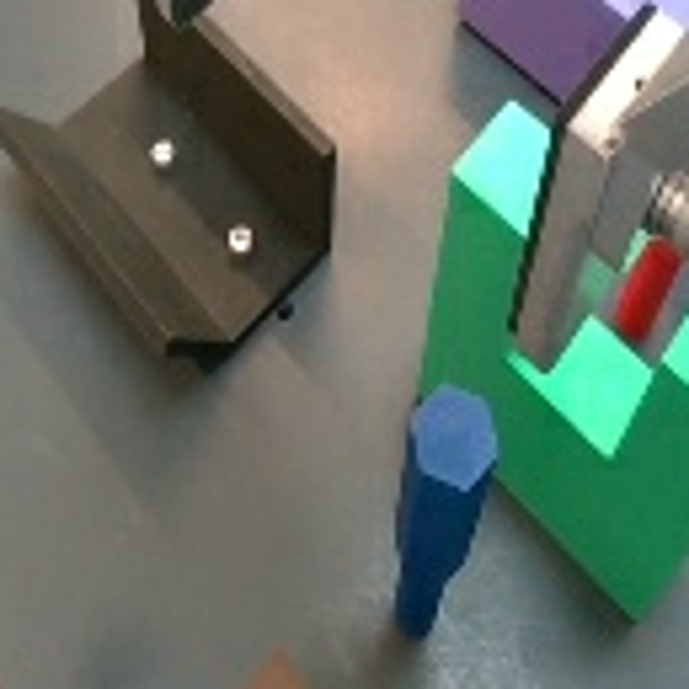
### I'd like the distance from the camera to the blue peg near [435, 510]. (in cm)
22 cm.

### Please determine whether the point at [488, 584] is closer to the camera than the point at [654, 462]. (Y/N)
N.

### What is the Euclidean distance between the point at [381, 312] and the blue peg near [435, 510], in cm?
13 cm.

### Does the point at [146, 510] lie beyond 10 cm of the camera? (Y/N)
Y.

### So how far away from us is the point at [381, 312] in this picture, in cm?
34 cm.

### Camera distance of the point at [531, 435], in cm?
28 cm.

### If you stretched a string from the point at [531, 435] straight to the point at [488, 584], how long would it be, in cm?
5 cm.

